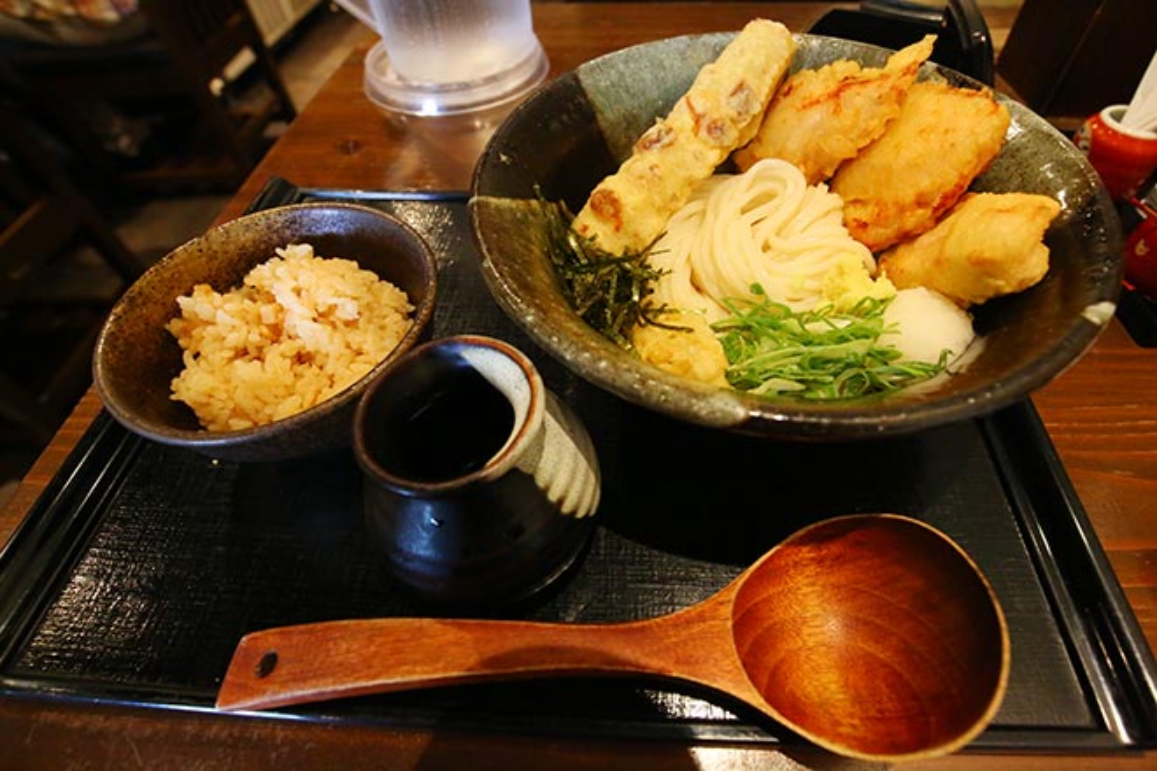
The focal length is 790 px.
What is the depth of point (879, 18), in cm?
36.3
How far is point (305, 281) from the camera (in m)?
0.29
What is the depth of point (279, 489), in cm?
28.4
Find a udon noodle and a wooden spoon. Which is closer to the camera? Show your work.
Udon noodle: at (761, 246), depth ≈ 31.4 cm
Wooden spoon: at (751, 642), depth ≈ 23.0 cm
Depths: 23.0 < 31.4
Closer to the camera: wooden spoon
